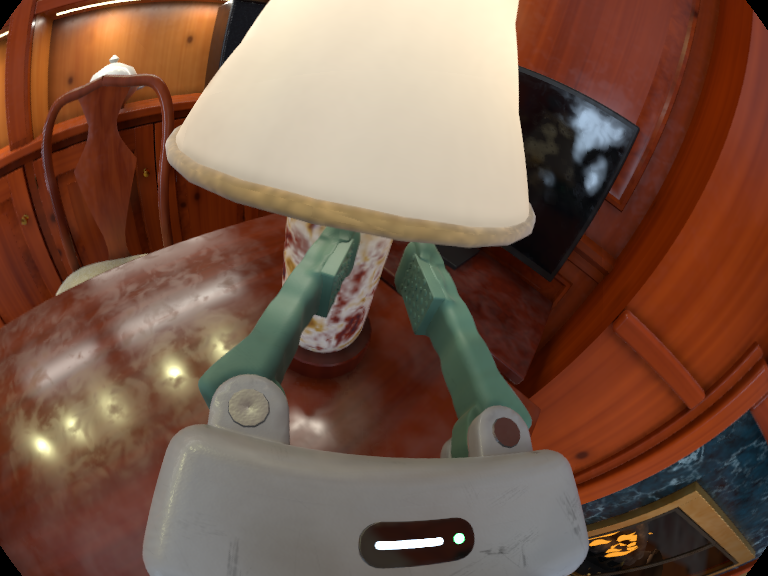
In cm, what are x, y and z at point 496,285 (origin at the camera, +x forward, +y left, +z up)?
(58.1, -24.8, 0.6)

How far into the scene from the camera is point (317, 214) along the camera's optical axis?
3.00 inches

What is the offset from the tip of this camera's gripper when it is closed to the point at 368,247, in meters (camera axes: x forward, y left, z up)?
(0.051, 0.008, 0.011)

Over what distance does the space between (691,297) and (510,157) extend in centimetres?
41.6

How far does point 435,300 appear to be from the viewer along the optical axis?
0.103m

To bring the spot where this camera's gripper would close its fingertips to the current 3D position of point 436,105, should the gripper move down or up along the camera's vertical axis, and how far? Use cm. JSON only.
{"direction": "up", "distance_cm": 4.6}

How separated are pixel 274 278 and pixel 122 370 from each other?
0.228m

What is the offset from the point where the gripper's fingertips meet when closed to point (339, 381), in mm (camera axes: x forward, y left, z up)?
(138, 43, -112)

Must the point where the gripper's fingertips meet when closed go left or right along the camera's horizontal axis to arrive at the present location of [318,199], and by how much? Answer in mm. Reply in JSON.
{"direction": "left", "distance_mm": 17}

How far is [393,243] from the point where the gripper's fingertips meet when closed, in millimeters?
458

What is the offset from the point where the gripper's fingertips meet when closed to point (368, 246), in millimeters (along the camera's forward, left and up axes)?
(51, 8, 12)

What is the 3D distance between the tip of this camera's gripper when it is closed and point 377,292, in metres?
0.257

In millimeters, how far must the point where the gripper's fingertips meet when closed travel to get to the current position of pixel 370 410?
184

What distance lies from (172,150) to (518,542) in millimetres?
165

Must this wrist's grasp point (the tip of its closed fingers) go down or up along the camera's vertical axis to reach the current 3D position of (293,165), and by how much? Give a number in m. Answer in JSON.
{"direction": "up", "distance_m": 0.021}

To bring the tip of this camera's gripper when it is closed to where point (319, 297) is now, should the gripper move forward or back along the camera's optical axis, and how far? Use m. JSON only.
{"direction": "back", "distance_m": 0.035}

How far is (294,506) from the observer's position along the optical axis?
0.030 m

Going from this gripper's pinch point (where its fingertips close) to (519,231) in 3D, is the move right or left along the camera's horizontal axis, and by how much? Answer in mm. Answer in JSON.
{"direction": "right", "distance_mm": 62}

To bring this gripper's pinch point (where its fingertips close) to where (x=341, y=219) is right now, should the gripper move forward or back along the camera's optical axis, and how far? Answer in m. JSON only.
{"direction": "back", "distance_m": 0.057}

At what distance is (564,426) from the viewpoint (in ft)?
1.438
